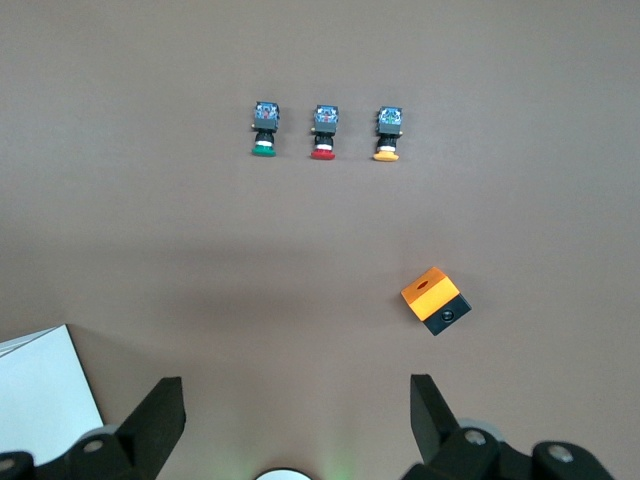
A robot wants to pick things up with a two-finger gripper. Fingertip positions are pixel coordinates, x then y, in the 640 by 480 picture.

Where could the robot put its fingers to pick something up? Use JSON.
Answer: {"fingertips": [[249, 127], [284, 132]]}

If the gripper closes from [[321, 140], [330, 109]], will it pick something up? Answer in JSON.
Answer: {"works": false, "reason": "too_narrow"}

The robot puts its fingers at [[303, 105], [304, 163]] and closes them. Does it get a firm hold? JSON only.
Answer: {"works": false, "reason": "misses"}

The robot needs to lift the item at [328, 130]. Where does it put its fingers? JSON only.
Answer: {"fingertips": [[307, 132], [341, 135]]}

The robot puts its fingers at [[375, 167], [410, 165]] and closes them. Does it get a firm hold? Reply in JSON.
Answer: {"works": false, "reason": "slips"}

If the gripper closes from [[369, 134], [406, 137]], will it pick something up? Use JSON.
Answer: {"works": true}

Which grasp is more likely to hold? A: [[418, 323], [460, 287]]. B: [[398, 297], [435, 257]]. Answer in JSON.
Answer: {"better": "A", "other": "slips"}

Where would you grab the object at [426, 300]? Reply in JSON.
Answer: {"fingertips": [[412, 318], [458, 283]]}

